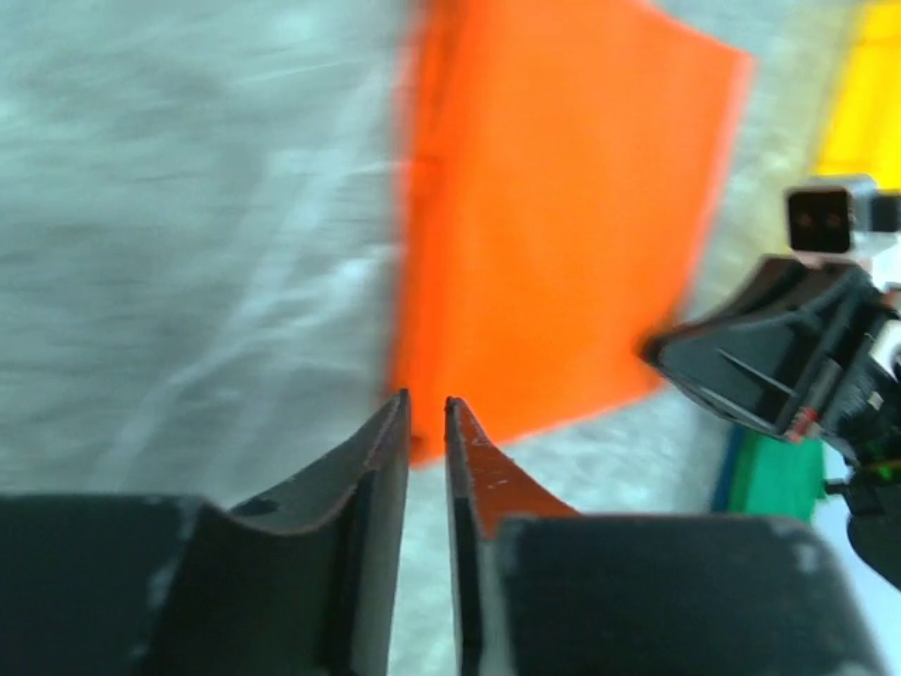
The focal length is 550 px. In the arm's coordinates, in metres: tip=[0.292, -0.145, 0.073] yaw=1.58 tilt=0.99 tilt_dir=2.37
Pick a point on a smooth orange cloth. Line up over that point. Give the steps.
Smooth orange cloth: at (573, 123)
Where the gripper would land: (309, 364)
Gap right in the image ≈ 0.137 m
Gap up in the image ≈ 0.091 m
Image right, in the arm's axes = (cos(yaw), sin(yaw)) = (cos(1.58), sin(1.58)) = (-0.009, 1.000)
Image up, in the arm's axes = (-sin(yaw), cos(yaw)) = (-1.000, -0.009)
Move = gap right * image right + gap up * image up = 0.137 * (-0.009, 1.000) + 0.091 * (-1.000, -0.009) = (-0.092, 0.136) m
New position = tip + move = (0.292, -0.145) + (-0.092, 0.136) = (0.200, -0.009) m
Distance to move = sqrt((-0.092)^2 + 0.136^2) = 0.164 m
Lined up before moving (within 0.02 m)? 0.164 >= 0.02, so no
